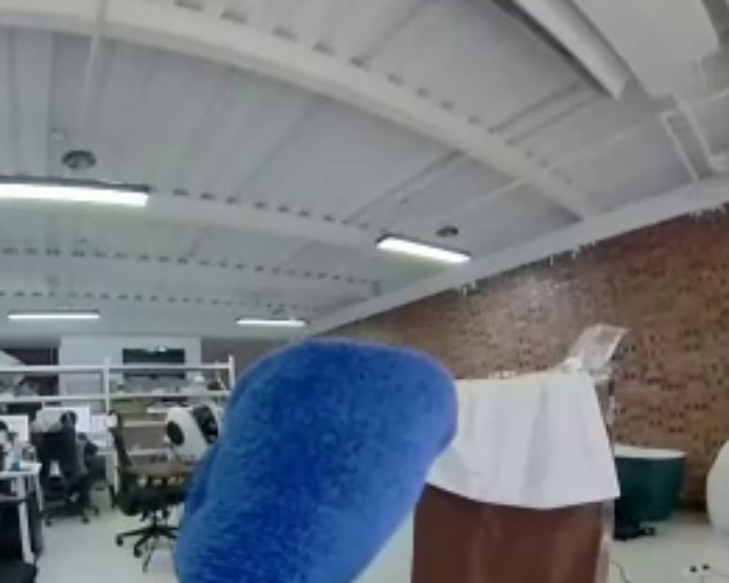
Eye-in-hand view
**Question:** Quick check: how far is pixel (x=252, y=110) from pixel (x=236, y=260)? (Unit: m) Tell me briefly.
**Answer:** The distance separating pixel (x=252, y=110) and pixel (x=236, y=260) is roughly 2.25 meters.

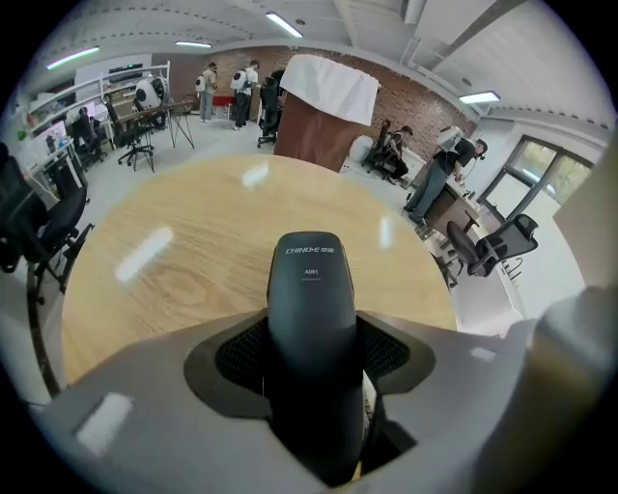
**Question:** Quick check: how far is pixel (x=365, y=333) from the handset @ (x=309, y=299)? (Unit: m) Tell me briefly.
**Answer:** The distance separating pixel (x=365, y=333) and the handset @ (x=309, y=299) is roughly 0.05 meters.

